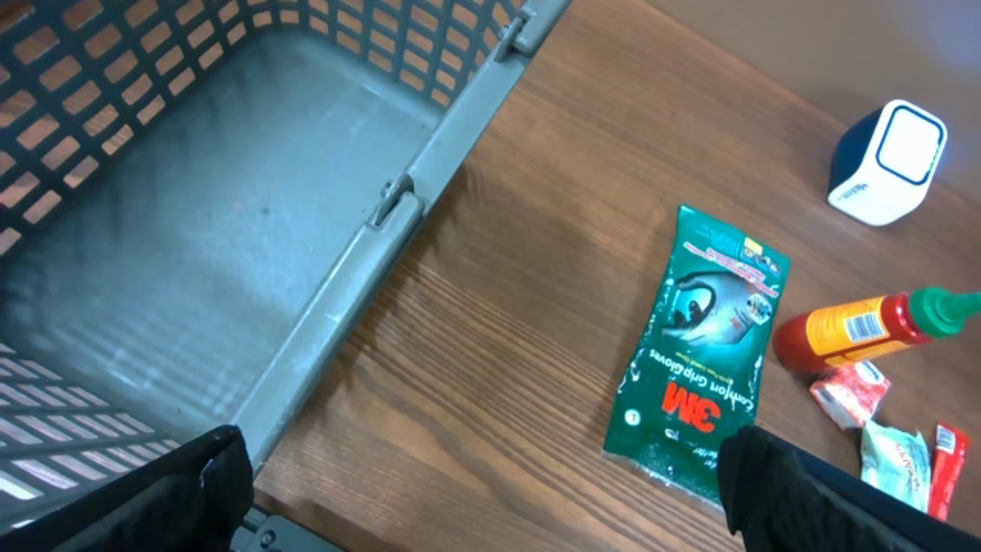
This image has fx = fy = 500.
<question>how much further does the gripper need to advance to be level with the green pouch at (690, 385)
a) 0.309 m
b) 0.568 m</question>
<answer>a)</answer>
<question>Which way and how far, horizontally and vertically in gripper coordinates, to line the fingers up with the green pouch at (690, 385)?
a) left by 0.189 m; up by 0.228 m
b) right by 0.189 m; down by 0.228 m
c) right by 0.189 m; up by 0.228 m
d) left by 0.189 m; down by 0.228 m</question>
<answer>b)</answer>
